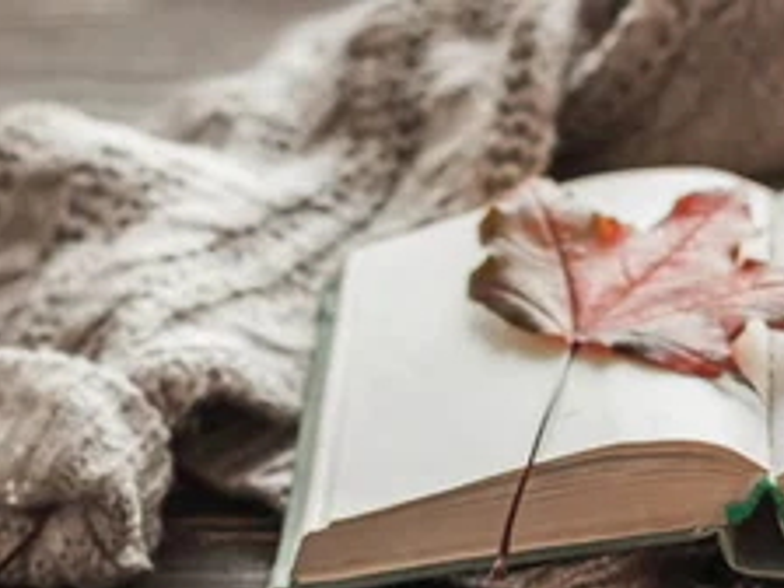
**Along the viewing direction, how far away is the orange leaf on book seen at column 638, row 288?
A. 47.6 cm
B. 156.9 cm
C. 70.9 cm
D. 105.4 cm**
D

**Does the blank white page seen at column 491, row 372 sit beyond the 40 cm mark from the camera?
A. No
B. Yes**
B

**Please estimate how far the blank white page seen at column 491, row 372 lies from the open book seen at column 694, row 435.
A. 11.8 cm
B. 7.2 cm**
B

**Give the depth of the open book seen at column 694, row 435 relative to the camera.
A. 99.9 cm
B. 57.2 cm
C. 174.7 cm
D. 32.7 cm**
A

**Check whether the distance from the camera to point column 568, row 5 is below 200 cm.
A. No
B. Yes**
B

